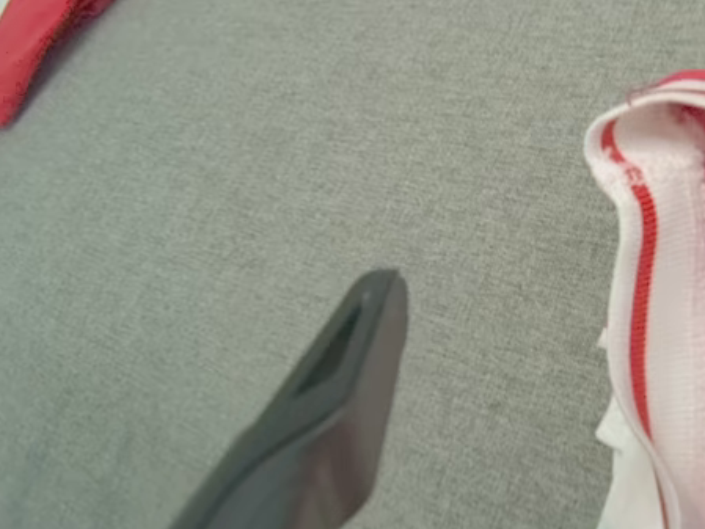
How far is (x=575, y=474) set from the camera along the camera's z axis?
0.569 feet

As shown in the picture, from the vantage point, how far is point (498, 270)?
20.9 cm

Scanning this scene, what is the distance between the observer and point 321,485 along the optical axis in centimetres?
8.0

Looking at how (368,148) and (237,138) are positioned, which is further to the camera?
(237,138)

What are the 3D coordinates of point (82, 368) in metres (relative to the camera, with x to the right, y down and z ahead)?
(-0.098, 0.038, 0.318)

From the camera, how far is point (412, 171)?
0.246 meters

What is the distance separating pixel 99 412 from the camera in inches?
11.86

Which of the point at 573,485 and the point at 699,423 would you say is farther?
the point at 573,485

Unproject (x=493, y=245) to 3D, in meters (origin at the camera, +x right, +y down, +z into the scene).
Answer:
(0.039, -0.005, 0.214)

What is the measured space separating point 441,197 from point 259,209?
7.9 centimetres

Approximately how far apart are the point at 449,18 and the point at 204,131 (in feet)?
0.382

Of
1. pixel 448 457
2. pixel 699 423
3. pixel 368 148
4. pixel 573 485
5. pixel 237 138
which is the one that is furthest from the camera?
pixel 237 138

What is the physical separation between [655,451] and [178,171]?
0.246 m

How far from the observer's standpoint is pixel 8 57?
45.6 cm

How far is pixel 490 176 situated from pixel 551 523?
0.329ft

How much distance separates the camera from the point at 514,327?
199 mm

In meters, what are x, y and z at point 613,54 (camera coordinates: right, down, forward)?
(0.076, -0.062, 0.217)

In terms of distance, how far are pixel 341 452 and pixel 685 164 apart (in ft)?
0.300

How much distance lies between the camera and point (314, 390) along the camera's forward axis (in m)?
0.087

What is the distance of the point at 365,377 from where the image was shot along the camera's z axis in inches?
3.49

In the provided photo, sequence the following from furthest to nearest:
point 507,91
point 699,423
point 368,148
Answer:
point 368,148
point 507,91
point 699,423

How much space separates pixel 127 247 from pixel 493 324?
178 millimetres

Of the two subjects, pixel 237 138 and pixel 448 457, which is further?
pixel 237 138
